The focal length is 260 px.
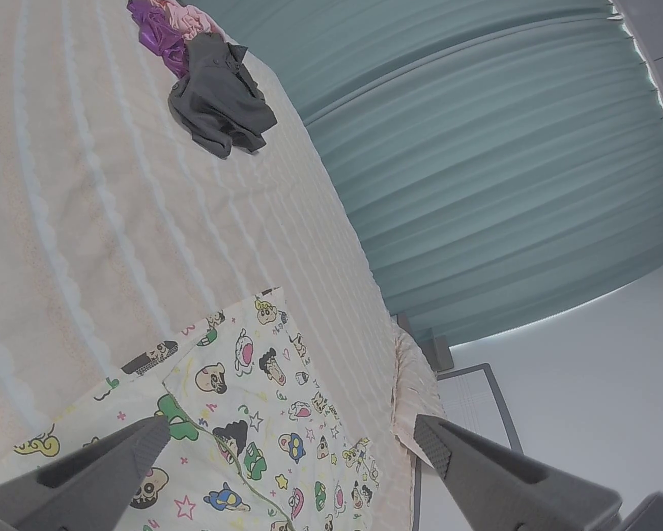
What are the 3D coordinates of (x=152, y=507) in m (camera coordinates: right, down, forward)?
(-0.143, 0.202, 0.133)

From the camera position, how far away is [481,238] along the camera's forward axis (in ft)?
4.944

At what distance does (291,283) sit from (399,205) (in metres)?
1.215

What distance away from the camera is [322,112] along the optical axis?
1.485 m

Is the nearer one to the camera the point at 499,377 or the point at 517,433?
the point at 517,433

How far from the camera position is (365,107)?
4.713ft

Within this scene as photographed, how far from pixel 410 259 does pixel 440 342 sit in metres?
0.615

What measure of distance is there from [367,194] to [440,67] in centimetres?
85.5

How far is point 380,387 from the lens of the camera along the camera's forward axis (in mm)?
832

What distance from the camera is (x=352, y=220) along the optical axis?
165.1cm

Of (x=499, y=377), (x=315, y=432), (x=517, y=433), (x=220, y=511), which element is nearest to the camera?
(x=220, y=511)

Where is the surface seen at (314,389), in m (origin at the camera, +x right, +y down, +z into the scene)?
(-0.026, 0.222, 0.443)

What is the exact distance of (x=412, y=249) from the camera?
5.324 ft

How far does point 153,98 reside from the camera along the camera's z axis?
33.1cm

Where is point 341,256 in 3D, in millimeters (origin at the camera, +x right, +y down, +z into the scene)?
(37, -33, 954)

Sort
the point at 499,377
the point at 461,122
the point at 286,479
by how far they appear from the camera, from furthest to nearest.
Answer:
the point at 461,122
the point at 499,377
the point at 286,479

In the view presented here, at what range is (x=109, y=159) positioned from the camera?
0.230 m

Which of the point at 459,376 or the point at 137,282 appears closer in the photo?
the point at 137,282

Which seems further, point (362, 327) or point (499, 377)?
point (499, 377)

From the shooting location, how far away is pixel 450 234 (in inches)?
60.83

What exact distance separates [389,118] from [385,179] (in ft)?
1.177

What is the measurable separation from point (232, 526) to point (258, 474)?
0.072 metres

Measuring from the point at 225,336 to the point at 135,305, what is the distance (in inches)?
4.81
